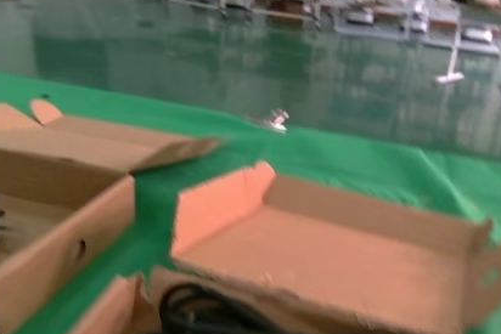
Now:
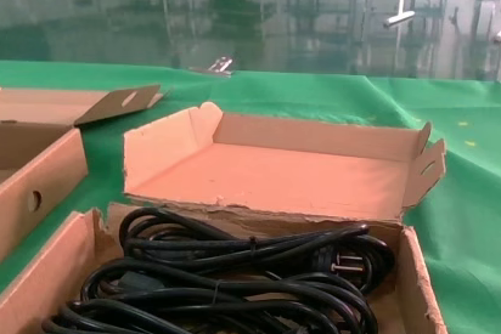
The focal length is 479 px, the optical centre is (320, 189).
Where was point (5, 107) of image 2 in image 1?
[64, 136]
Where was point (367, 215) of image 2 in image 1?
[424, 324]
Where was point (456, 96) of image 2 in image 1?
out of view
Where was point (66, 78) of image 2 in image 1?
[124, 111]
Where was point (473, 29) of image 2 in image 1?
out of view
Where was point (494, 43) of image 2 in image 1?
out of view
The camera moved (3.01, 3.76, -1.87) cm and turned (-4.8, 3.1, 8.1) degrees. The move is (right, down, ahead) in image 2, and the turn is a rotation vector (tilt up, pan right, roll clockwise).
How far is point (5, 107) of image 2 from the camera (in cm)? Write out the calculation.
Match in image 1: (64, 136)
Lens distortion: too large to triangulate
Estimated depth: about 62.2 cm
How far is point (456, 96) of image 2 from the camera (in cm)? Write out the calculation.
Match in image 1: out of view, so can't triangulate
Estimated depth: about 66.7 cm
